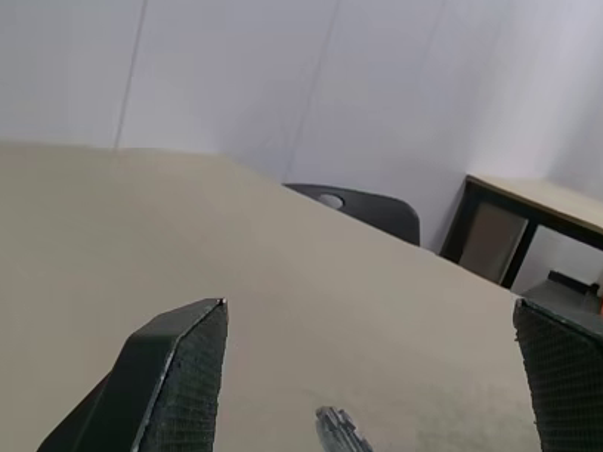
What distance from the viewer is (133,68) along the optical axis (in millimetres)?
761

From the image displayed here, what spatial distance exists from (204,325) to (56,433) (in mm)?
29

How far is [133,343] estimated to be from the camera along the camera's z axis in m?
0.079

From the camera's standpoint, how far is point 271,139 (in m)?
0.960

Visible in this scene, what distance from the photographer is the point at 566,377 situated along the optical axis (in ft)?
0.268

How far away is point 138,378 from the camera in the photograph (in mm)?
71

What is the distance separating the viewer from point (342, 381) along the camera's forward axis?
0.370 metres

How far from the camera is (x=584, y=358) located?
3.01 inches

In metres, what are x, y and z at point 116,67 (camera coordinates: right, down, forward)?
(-0.230, -0.196, 0.742)

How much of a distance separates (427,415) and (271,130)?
0.669 m

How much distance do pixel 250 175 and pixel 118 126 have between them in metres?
0.222

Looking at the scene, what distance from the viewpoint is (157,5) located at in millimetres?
751

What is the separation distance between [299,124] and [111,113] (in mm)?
332

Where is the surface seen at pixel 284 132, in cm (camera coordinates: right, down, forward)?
(-2.7, -15.3, 97.3)

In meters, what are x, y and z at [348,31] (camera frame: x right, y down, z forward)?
(0.077, -0.320, 0.982)

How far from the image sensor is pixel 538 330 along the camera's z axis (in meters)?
0.094

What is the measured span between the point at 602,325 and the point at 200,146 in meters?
0.834
